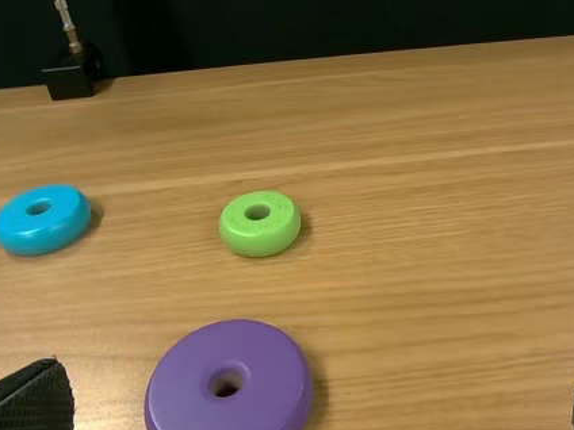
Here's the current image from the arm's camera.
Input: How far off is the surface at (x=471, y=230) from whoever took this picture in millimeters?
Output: ~340 mm
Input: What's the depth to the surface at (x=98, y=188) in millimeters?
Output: ~427 mm
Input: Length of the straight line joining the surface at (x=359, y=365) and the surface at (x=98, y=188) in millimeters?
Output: ~264 mm
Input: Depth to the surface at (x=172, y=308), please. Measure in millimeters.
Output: ~314 mm
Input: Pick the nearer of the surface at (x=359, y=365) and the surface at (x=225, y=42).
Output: The surface at (x=359, y=365)
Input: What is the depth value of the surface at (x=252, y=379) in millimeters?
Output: ~245 mm
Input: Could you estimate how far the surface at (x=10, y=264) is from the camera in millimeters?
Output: ~363 mm
